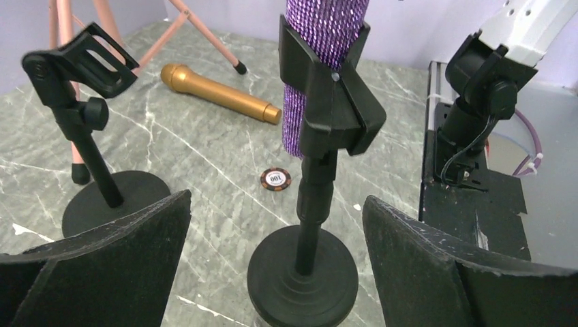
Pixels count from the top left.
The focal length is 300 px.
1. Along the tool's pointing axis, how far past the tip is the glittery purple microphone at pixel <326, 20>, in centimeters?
6.0 cm
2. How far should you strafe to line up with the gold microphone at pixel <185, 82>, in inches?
left by 6.8 in
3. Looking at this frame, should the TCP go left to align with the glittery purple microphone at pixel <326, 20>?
no
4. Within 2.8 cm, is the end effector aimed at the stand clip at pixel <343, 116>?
no
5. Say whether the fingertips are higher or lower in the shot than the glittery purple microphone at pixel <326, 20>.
lower
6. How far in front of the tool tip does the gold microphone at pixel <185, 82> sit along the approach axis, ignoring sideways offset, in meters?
0.346 m
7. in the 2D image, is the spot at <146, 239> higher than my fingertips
no
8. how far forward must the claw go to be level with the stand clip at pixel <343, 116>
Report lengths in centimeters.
2.3 cm
